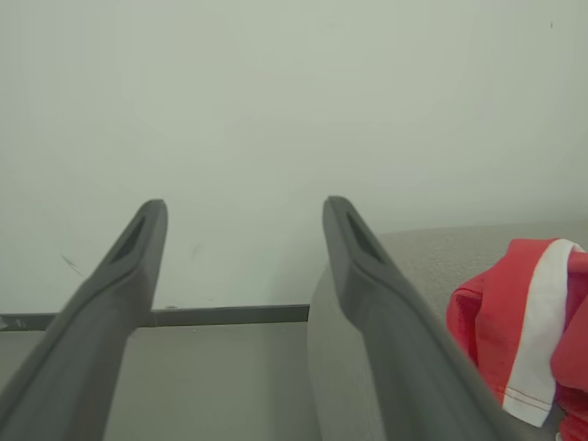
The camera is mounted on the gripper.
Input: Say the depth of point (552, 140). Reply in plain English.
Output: Relative to the camera, point (552, 140) sits at a depth of 759 mm.
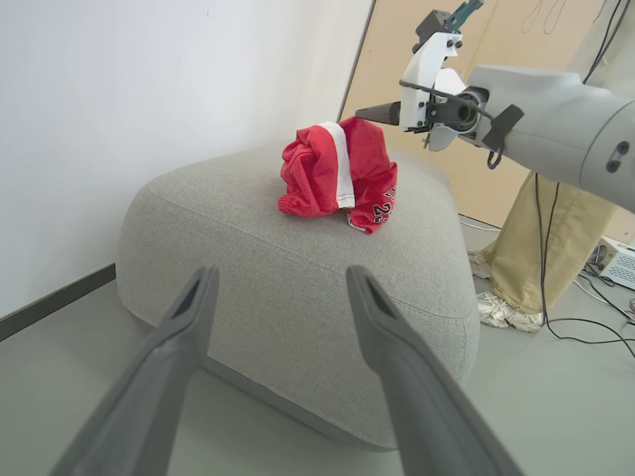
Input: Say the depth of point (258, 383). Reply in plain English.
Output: Relative to the camera, point (258, 383) sits at a depth of 494 mm.
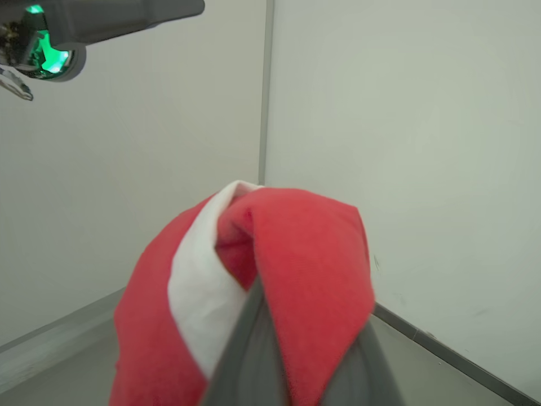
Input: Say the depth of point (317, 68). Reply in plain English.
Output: Relative to the camera, point (317, 68) sits at a depth of 811 mm.
